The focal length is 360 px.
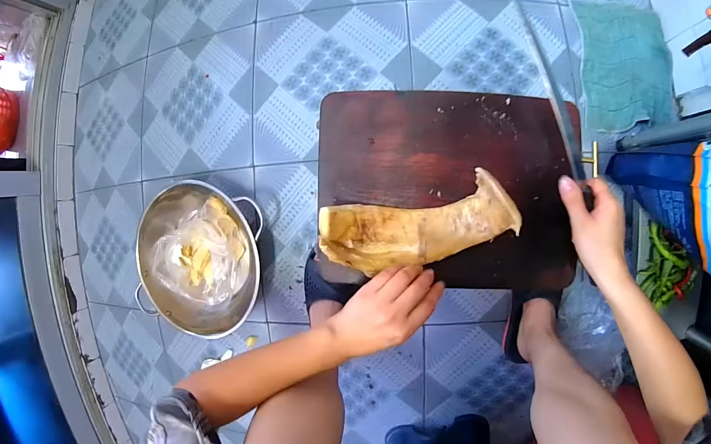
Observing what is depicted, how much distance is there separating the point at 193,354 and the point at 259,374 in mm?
474

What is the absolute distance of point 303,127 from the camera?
635 mm

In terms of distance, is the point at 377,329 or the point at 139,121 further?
the point at 139,121

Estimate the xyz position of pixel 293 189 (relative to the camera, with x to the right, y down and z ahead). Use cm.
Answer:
(-11.3, -5.9, 64.8)

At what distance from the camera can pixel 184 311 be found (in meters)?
0.64

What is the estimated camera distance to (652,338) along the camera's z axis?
0.820ft

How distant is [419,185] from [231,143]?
0.41 meters

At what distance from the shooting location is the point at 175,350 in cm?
73.8

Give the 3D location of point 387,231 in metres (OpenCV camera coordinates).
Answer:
(0.040, 0.012, 0.443)

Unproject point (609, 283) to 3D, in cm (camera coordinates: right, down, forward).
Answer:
(26.1, 6.4, 29.5)

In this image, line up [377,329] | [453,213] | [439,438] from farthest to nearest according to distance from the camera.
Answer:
1. [439,438]
2. [453,213]
3. [377,329]

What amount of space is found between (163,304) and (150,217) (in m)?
0.18

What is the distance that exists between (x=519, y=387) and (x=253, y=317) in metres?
0.56

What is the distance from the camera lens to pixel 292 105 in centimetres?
63.4

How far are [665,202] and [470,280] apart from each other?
30.8cm

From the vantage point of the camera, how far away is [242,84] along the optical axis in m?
0.65

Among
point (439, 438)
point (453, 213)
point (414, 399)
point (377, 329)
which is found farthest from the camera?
point (414, 399)

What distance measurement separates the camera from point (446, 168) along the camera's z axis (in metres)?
0.44

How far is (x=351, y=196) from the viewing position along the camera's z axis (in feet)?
1.53

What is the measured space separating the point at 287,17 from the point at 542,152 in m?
0.54

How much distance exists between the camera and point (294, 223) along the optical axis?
2.135 ft
